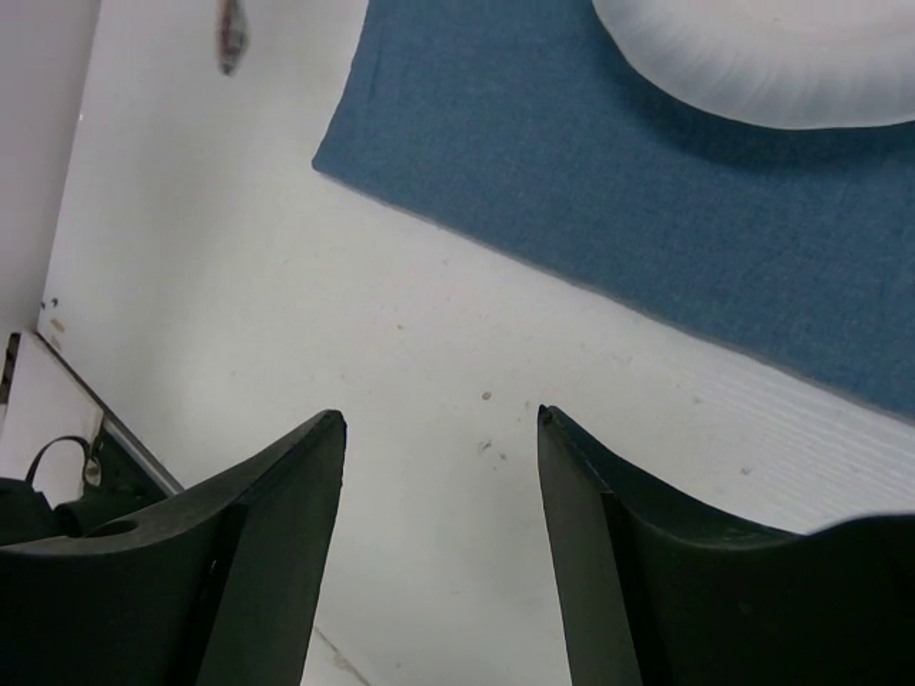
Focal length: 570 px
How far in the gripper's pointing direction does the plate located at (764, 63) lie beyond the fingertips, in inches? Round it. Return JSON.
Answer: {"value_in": 5}
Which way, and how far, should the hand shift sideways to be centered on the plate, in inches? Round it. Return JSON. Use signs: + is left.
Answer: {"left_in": -4}
